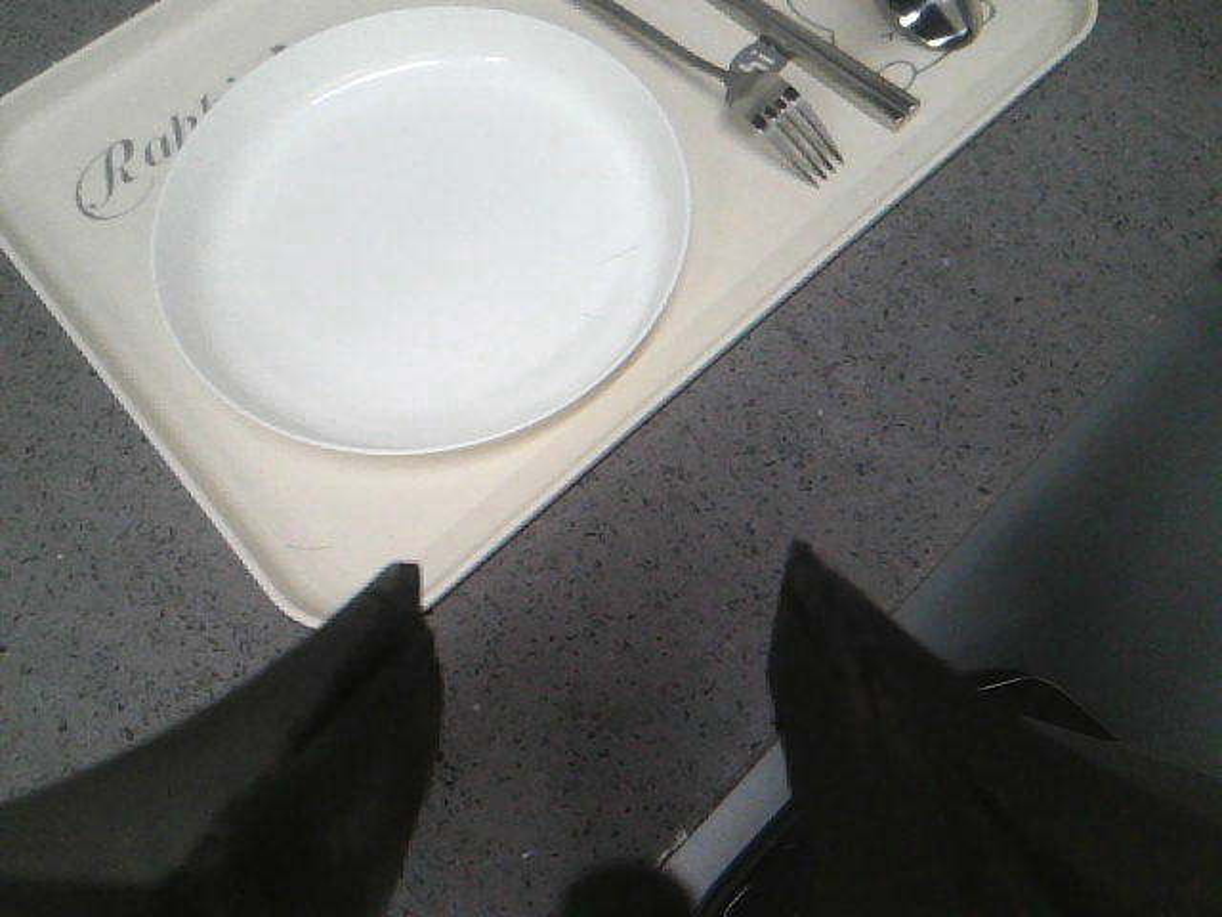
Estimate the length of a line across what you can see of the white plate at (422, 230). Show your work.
True size ≈ 18.3 cm
Edges: (155, 230), (688, 230)
Size in the image = 688 - 155 = 533 px
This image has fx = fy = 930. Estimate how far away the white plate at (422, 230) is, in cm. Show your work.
Depth = focal length · true size / size in the image = 930 · 18.3 / 533 = 31.9 cm
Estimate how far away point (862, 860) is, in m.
0.091
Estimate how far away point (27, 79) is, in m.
0.384
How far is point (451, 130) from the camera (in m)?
0.356
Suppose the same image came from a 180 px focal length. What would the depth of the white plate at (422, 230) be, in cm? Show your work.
Depth = focal length · true size / size in the image = 180 · 18.3 / 533 = 6.2 cm
